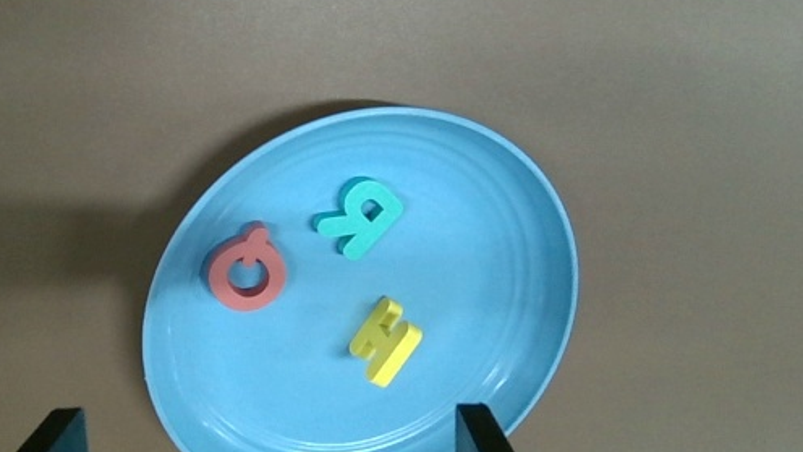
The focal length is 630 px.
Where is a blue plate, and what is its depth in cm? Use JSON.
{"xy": [505, 282], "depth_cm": 29.4}
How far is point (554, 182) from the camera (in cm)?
29.5
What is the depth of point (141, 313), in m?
0.266
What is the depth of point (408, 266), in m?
0.284
